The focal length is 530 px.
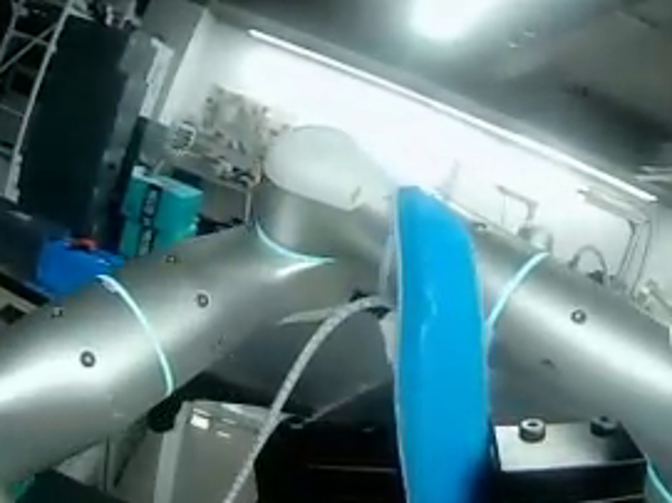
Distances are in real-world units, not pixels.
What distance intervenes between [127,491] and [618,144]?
16.654 ft

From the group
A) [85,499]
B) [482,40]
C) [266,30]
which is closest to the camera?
[85,499]

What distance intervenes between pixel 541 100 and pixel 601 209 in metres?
1.39

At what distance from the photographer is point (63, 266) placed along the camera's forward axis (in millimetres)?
1335

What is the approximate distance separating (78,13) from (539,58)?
343.1 cm

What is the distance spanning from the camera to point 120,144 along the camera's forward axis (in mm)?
1684

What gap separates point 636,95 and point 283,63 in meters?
3.52

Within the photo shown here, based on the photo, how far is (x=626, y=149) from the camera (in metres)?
4.61

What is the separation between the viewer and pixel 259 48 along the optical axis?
17.278ft

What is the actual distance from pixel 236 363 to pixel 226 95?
14.915 feet

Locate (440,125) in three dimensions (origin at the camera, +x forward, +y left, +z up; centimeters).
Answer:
(520.7, -106.0, 130.1)

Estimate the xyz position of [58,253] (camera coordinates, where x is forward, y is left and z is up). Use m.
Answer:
(1.331, 0.789, -0.033)

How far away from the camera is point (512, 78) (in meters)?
4.40

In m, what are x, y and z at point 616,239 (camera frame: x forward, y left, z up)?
(5.027, -2.965, 0.075)

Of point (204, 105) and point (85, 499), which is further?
point (204, 105)

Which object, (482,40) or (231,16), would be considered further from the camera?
(231,16)

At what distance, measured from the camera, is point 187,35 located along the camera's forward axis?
5081mm

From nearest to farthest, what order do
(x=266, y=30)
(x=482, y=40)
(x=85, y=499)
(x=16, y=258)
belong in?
(x=85, y=499)
(x=16, y=258)
(x=482, y=40)
(x=266, y=30)

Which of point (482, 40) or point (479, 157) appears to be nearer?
point (482, 40)

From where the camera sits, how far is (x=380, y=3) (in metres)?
4.23

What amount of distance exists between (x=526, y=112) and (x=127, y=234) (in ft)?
13.74

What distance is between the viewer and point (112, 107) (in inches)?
61.23

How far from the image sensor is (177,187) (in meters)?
1.93
